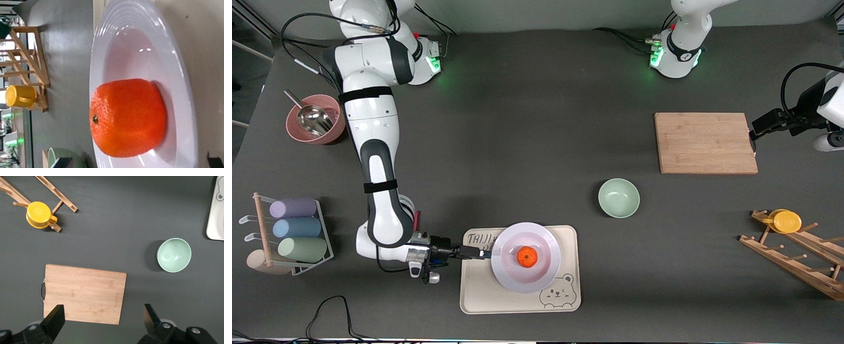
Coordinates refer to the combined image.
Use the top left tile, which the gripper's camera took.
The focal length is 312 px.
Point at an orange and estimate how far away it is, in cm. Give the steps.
Position in the image: (128, 118)
Endpoints: (126, 80), (130, 157)
Apparent size = √((130 - 126)² + (157 - 80)²) = 77 px
Real size ≈ 6.5 cm
Distance from the camera = focal length × real size / apparent size = 312 × 6.5 / 77 = 26.3 cm
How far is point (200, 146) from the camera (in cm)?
23.2
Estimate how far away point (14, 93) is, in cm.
93.6
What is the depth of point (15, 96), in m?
0.929
